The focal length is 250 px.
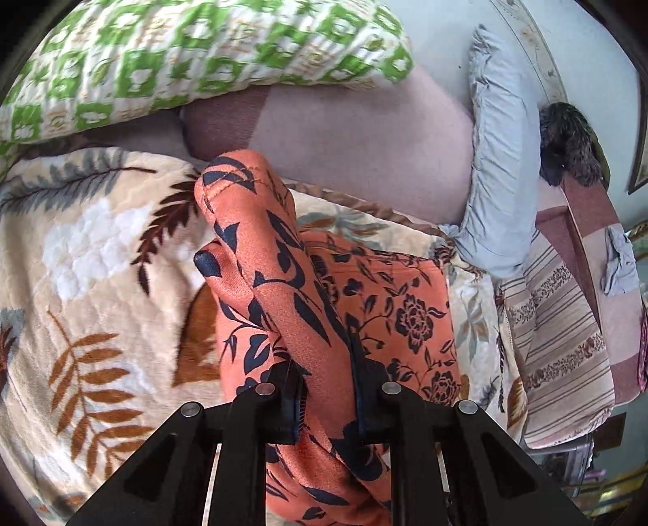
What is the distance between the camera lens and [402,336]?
0.260m

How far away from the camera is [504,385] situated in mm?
374

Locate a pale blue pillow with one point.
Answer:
(498,162)

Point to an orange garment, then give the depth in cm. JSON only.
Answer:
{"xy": [389, 308], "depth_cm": 26.1}

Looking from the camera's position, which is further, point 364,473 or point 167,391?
point 167,391

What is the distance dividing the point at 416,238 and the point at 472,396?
30.8cm

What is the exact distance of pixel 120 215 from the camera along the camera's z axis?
179 mm

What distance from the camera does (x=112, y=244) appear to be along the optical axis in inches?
6.81

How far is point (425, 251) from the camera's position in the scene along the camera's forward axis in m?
0.450

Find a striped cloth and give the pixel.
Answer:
[563,344]

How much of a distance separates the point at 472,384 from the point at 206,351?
41.4 centimetres

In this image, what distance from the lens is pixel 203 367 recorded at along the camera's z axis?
0.214 metres

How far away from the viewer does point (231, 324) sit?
0.153 meters

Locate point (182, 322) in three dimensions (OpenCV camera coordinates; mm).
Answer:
(-139, 50, 213)

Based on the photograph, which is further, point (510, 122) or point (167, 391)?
point (510, 122)

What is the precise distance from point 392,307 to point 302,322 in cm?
19.6

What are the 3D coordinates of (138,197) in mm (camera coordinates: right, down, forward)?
(-182, -72, 187)

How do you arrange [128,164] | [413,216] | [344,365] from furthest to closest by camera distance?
[413,216] > [128,164] > [344,365]

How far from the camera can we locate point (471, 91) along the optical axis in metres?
0.338

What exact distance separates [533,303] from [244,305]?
72.7 cm
